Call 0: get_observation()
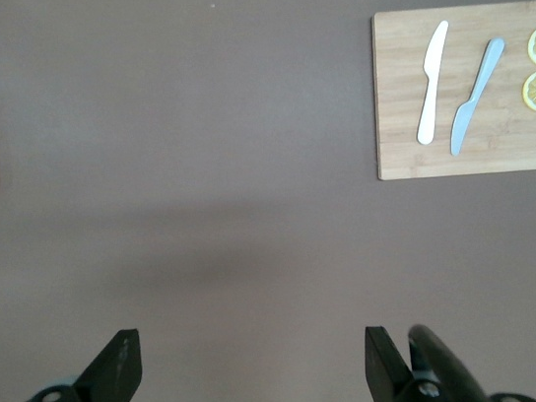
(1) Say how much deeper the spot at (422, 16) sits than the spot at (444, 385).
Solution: 0.429 m
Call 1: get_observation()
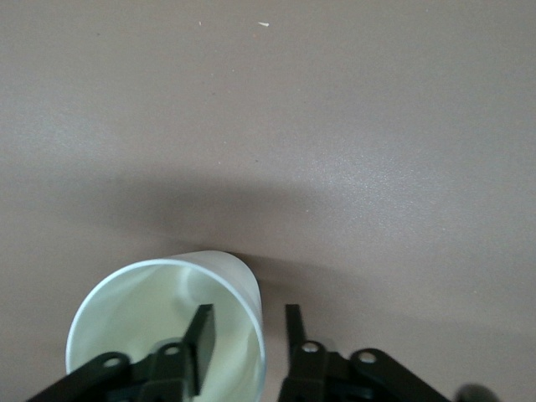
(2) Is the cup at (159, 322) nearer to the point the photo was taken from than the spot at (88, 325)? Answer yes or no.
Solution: no
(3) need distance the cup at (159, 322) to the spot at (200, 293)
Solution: 0.029 m
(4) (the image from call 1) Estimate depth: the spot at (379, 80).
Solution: 0.191 m
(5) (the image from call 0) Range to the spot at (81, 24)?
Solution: 0.552 m
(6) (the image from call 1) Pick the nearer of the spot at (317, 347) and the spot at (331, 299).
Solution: the spot at (317, 347)
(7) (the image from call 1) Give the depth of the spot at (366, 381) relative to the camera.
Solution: 0.100 m
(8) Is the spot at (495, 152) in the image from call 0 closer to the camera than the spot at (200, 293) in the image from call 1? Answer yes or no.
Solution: no
